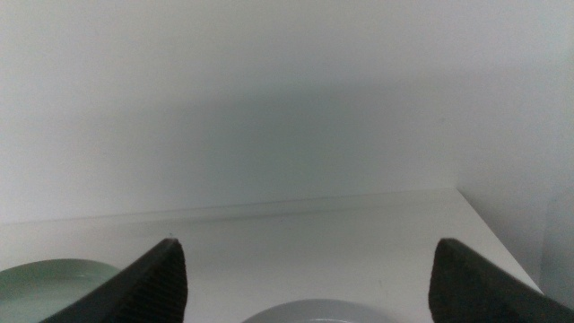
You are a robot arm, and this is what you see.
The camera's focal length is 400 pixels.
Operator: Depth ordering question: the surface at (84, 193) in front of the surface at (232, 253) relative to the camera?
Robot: No
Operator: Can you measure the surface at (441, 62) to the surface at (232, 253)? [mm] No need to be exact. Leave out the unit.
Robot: 393
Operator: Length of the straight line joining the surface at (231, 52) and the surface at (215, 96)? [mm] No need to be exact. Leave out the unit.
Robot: 70
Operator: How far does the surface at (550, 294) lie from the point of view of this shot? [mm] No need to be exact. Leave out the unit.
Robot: 644
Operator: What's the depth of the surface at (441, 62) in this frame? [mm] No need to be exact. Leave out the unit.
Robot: 576
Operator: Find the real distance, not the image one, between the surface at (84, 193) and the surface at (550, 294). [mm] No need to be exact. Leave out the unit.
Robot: 774
